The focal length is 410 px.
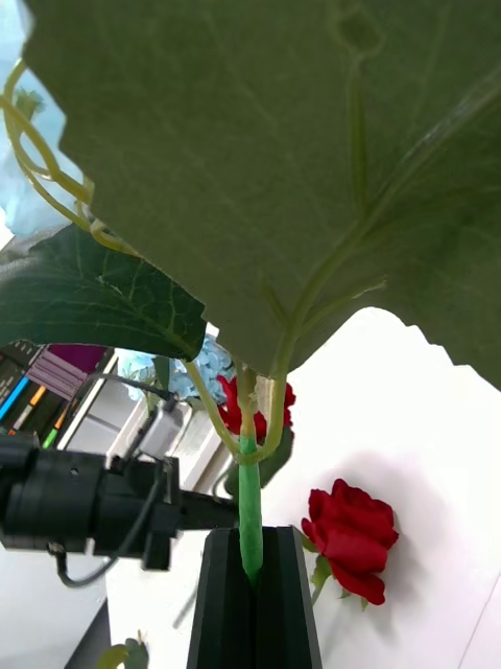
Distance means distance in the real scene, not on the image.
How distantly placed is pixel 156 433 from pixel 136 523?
0.07m

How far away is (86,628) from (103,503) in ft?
9.56

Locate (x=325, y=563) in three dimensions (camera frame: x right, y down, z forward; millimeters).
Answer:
(66, 189, 338)

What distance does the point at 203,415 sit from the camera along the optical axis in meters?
0.82

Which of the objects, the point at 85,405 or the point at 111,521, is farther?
the point at 85,405

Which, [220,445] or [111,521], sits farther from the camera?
[220,445]

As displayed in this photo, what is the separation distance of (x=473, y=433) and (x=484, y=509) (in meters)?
0.06

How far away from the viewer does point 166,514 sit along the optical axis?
13.46 inches

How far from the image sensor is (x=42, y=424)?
196.4 cm

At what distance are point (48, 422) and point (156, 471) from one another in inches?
73.34

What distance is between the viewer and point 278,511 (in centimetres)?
48.9

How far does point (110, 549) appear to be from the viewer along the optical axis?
337 millimetres

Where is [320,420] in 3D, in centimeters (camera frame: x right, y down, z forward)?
(9.5, 10.7, 51.7)

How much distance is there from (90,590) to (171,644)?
2481mm

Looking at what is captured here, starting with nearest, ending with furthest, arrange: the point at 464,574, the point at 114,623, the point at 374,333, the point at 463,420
the point at 464,574, the point at 463,420, the point at 374,333, the point at 114,623

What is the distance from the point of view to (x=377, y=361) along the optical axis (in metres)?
0.49

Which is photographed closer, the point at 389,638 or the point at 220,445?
the point at 389,638

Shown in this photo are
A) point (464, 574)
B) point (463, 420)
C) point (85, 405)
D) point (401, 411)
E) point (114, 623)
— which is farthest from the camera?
point (85, 405)

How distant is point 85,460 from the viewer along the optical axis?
0.36 m

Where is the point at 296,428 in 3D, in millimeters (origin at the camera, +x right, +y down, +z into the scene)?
(70, 124, 553)

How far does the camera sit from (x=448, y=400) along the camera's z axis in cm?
37.5

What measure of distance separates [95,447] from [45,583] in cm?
87.7

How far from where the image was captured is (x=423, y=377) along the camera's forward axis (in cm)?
41.5
